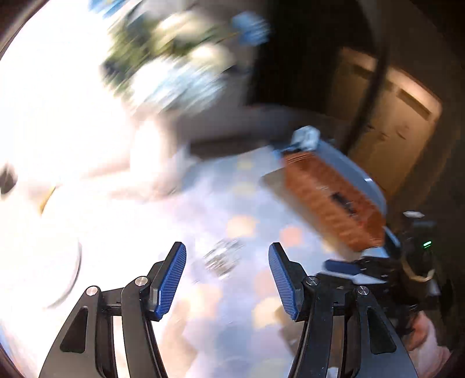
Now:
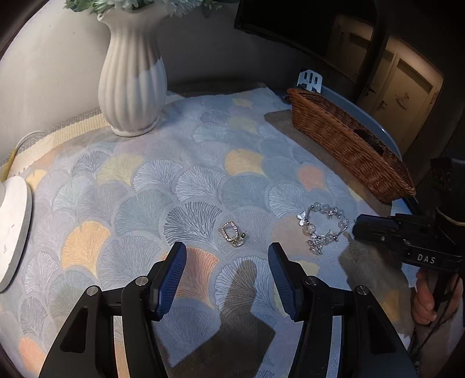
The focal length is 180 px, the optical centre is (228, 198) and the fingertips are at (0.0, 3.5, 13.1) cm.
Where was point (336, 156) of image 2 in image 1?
[318, 214]
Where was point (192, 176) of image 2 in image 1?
[200, 239]
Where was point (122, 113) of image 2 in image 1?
[150, 183]
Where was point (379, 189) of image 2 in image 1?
[350, 241]
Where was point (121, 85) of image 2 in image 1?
[148, 161]
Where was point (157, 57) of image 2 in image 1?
[178, 140]
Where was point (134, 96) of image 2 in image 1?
[159, 170]
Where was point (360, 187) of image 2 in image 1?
[334, 239]
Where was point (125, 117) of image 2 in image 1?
[151, 186]
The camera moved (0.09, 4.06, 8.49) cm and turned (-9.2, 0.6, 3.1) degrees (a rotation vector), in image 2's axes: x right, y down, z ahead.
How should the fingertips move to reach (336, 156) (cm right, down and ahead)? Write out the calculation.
In image 1: (318, 214)
Lens distortion: too large to triangulate
Depth ≈ 26.7 cm
Right of the camera ≈ 18.9 cm
Down from the camera ≈ -7.4 cm
Offset = (right, down, depth) - fingertips = (18.9, -7.4, 26.7) - (0.0, 3.5, 13.1) = (18.9, -10.9, 13.6) cm
Is that point where the fingertips would close? no
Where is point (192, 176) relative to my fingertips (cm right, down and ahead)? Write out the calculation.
In image 1: (200, 239)
Lens distortion: small
Corrected for the turn = (200, 239) rotated by (9.2, -0.6, -3.1) degrees = (200, 211)
Disparity in y = 211 - 176 = 35 px
Pixels from centre = 211 - 198 = 13 px
Depth = (focal length * move down - pixels from centre * move ahead) / disparity = (180 * 4.06 - 13 * 8.49) / 35 = (730.8 - 110.37) / 35 = 620.43 / 35 = 17.7 cm
Right of the camera ≈ -3.7 cm
Down from the camera ≈ -2.2 cm
Offset = (right, down, depth) - fingertips = (-3.7, -2.2, 17.7) - (0.0, 3.5, 13.1) = (-3.7, -5.7, 4.6) cm
Is that point where the fingertips would close? no
